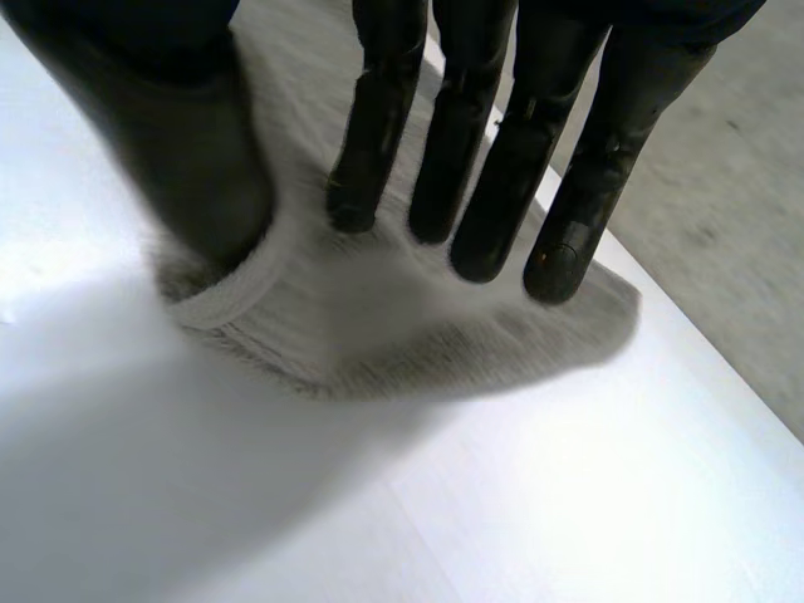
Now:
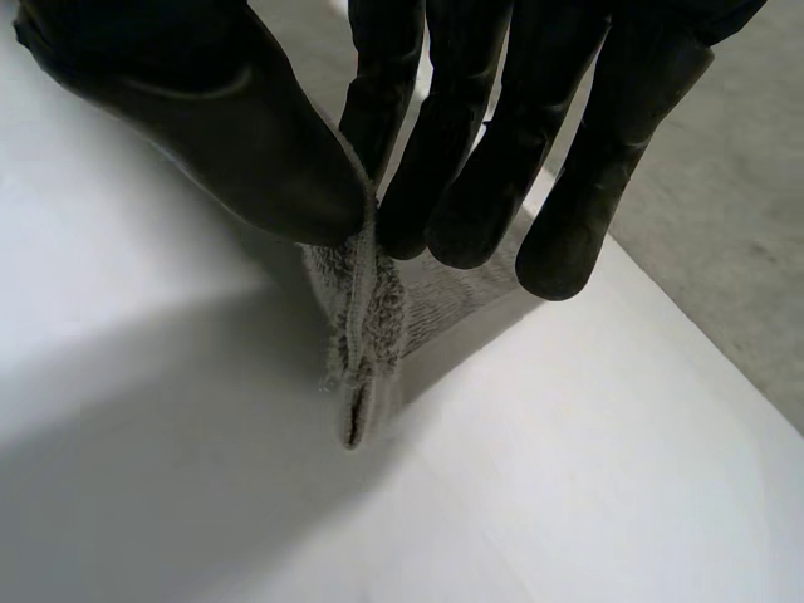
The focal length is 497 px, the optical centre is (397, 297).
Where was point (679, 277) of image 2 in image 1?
[780, 383]
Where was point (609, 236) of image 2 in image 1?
[696, 329]
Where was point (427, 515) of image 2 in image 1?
out of view
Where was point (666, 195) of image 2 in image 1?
[768, 289]
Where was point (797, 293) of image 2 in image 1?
out of view
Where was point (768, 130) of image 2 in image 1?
out of view
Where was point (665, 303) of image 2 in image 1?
[765, 415]
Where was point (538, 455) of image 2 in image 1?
out of view
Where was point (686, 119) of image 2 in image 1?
[798, 208]
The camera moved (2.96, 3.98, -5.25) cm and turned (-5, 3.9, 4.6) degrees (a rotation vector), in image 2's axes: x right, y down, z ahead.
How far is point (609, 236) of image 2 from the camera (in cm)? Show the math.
Same point in image 1: (696, 329)
Lens distortion: small
With the camera's turn undone = (696, 329) rotated by (5, -3.9, -4.6) degrees = (652, 263)
Parallax in x = 652 - 609 = 43 px
Pixels from centre = 652 - 397 = 255 px
Depth = (focal length * move right - pixels from centre * move ahead) / parallax = (497 * 2.96 - 255 * (-5.25)) / 43 = (1471.12 - (-1338.75)) / 43 = 2809.87 / 43 = 65.3 cm
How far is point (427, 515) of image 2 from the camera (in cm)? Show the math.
Same point in image 1: out of view, so can't triangulate
Estimated depth ≈ 18.2 cm
